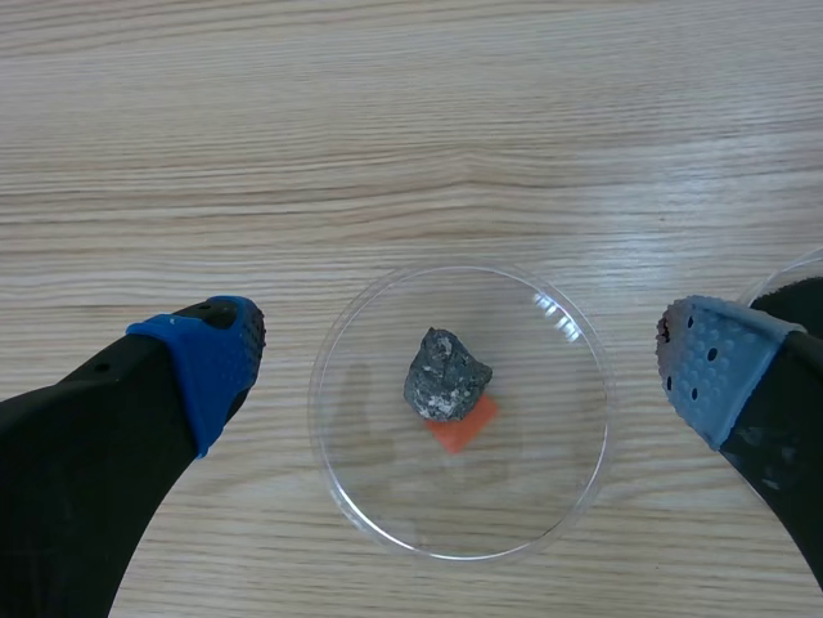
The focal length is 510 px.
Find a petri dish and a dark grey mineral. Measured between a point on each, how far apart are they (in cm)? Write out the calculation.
Petri dish: pixel (495, 501), depth ≈ 15.6 cm
Dark grey mineral: pixel (446, 380), depth ≈ 15.6 cm
Difference across the image ≈ 4.0 cm
Depth difference = 15.6 − 15.6 = 0.0 cm
Total distance = √(difference across the image² + depth difference²) = √(4.0² + 0.0²) = 4.0 cm
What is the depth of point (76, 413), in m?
0.065
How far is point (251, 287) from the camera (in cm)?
18.1
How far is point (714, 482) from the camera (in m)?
0.149
